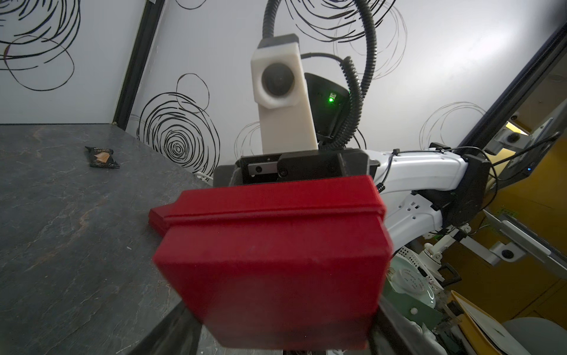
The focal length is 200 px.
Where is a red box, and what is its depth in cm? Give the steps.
Position in the image: (272, 256)
Endpoints: (165, 277), (389, 259)
Span in the image = √((389 - 165)² + (277 - 259)²) = 225 px
Real span ≈ 7.6 cm
Distance = focal length · real span / span in the image = 200 · 7.6 / 225 = 6.8 cm
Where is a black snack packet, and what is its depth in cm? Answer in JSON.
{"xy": [101, 159], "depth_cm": 46.9}
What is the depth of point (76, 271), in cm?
28.0
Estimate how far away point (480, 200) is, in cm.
34.2
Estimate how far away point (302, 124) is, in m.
0.154
